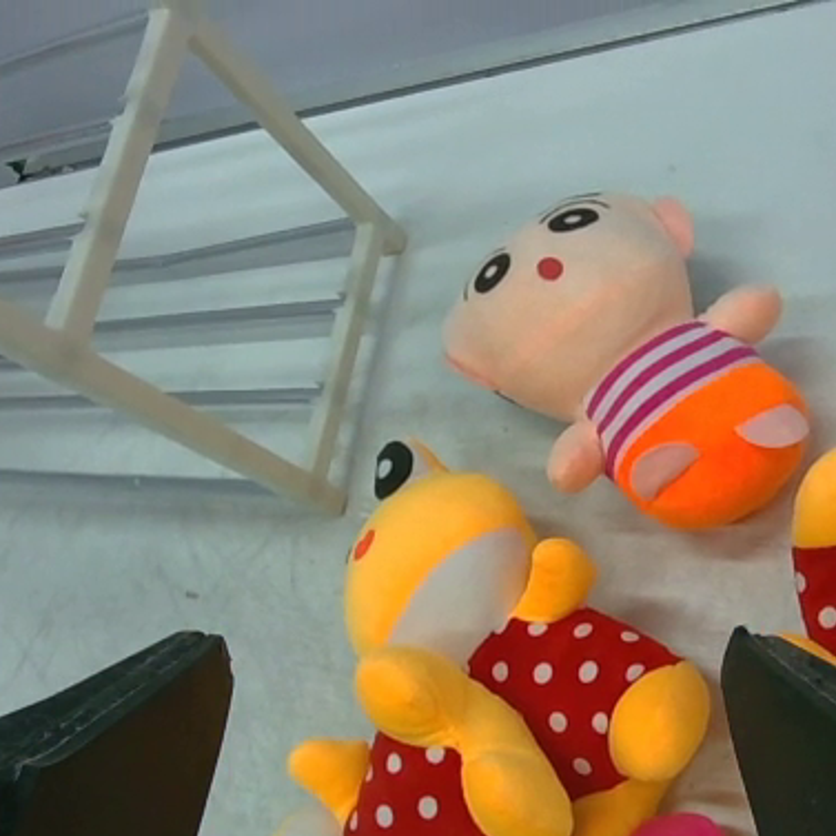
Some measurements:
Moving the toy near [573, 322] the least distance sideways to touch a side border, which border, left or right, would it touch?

Right

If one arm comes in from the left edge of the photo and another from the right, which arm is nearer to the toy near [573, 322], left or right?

Right

